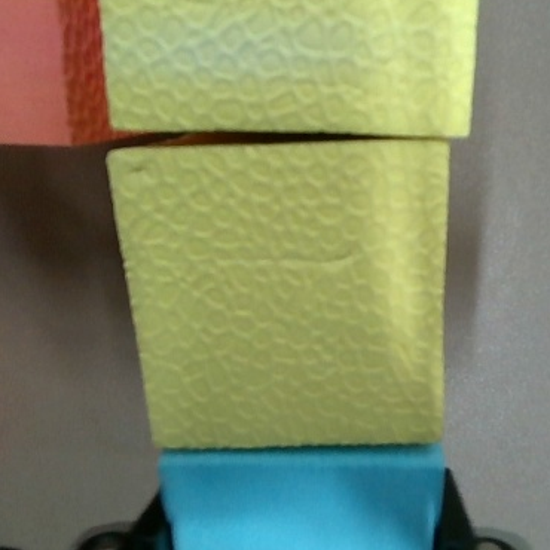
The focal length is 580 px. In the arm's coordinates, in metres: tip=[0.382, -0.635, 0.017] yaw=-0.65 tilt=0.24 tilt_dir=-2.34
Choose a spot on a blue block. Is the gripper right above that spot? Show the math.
Blue block: at (302, 541)
Where the gripper would land: (313, 512)
Gap right in the image ≈ 0.001 m
Gap up in the image ≈ 0.020 m (measured parallel to the ground, though from here the point appears below the landing spot)
Image right, in the arm's axes = (cos(yaw), sin(yaw)) = (cos(-0.65), sin(-0.65)) = (0.796, -0.605)
Image up, in the arm's axes = (-sin(yaw), cos(yaw)) = (0.605, 0.796)
Move = gap right × image right + gap up × image up = 0.001 × (0.796, -0.605) + 0.020 × (0.605, 0.796) = (0.013, 0.015) m
Goal = tip + move = (0.382, -0.635) + (0.013, 0.015) = (0.395, -0.620) m
Distance to move = √(0.013² + 0.015²) = 0.01985 m
Lined up (within 0.02 m)? 0.01985 < 0.02, so yes
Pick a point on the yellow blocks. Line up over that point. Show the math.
Yellow blocks: at (278, 290)
Where the gripper would land: (313, 512)
Gap right in the image ≈ -0.001 m
Gap up in the image ≈ 0.077 m
Image right, in the arm's axes = (cos(yaw), sin(yaw)) = (cos(-0.65), sin(-0.65)) = (0.796, -0.605)
Image up, in the arm's axes = (-sin(yaw), cos(yaw)) = (0.605, 0.796)
Move = gap right × image right + gap up × image up = -0.001 × (0.796, -0.605) + 0.077 × (0.605, 0.796) = (0.046, 0.062) m
Goal = tip + move = (0.382, -0.635) + (0.046, 0.062) = (0.428, -0.573) m
Distance to move = √(0.046² + 0.062²) = 0.077 m
Lined up before moving (within 0.02 m)? 0.077 ≥ 0.02, so no
